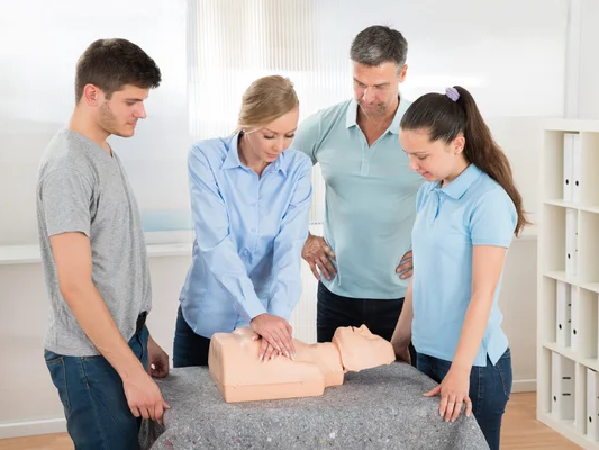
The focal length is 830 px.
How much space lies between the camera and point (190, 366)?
83.4 inches

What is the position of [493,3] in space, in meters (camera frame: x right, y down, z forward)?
(0.88, -1.00, 3.78)

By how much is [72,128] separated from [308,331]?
2193 millimetres

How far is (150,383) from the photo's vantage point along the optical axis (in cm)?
167

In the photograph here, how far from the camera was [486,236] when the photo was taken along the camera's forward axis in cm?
173

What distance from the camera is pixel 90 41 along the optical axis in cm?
339

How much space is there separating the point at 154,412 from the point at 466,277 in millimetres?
714

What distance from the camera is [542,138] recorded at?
357 centimetres

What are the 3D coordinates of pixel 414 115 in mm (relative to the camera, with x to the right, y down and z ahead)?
(250, -239, 1821)

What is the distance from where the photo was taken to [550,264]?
3.62 m

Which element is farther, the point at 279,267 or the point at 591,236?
the point at 591,236

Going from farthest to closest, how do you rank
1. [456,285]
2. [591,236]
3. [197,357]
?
[591,236] → [197,357] → [456,285]

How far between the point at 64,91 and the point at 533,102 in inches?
83.0

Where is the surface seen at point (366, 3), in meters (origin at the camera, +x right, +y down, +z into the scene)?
(0.29, -0.96, 3.62)

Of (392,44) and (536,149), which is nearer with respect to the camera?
(392,44)

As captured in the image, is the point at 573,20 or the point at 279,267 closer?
the point at 279,267

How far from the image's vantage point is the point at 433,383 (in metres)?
1.80

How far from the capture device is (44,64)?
3.36 m

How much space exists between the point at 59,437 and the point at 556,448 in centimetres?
204

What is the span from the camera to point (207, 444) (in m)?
1.57

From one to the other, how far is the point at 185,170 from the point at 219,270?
172cm

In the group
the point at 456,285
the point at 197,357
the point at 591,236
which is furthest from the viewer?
the point at 591,236

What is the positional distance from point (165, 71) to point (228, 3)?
386 mm
